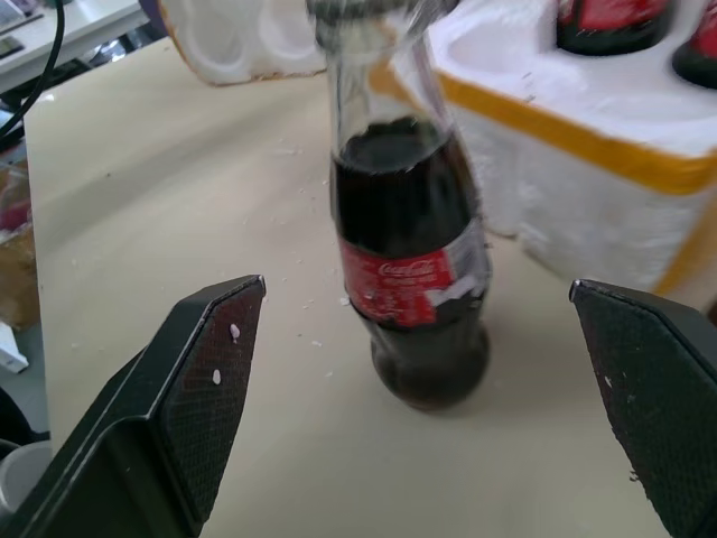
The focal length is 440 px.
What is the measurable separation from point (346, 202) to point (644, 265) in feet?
0.440

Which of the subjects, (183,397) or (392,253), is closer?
(183,397)

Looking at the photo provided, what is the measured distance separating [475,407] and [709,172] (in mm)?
133

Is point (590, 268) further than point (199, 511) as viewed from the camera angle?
Yes

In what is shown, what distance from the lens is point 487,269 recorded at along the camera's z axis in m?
0.175

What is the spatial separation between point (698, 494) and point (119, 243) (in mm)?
392

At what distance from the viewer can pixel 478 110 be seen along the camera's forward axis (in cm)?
20.0

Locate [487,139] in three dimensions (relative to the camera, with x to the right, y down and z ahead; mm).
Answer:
(64, -60, 208)

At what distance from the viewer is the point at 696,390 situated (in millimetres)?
63

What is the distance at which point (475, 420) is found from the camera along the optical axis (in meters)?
0.207

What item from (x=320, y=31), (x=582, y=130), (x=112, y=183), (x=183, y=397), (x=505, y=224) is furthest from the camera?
(x=112, y=183)

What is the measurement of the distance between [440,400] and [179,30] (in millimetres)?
466

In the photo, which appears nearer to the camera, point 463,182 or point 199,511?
point 199,511

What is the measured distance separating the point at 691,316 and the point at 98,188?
0.484 metres

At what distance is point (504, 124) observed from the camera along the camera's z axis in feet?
0.631

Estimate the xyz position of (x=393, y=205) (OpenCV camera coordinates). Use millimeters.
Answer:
(13, -19, 136)

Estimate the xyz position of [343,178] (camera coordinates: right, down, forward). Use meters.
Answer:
(-0.003, -0.028, 0.138)

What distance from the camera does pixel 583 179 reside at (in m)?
0.177

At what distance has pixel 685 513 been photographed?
0.065m

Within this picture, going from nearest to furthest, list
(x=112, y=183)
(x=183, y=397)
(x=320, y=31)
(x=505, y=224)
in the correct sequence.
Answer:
(x=183, y=397) < (x=320, y=31) < (x=505, y=224) < (x=112, y=183)

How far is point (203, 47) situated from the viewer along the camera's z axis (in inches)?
18.68

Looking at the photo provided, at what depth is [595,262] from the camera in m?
0.205
